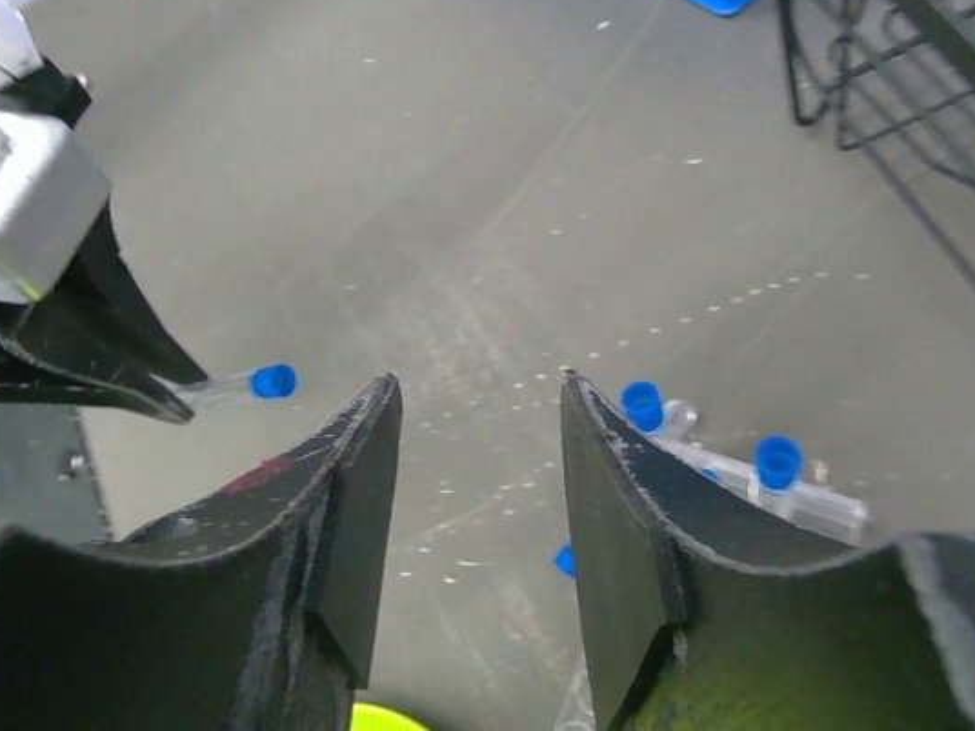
Toward the rack near 932,40, the blue cap near 779,459 must move in the image in this vertical direction: up.
The gripper lines up with the rack near 932,40 by moving to the right.
To reach the blue cap near 779,459, the rack near 932,40 would have to move horizontally in the image, toward the left.
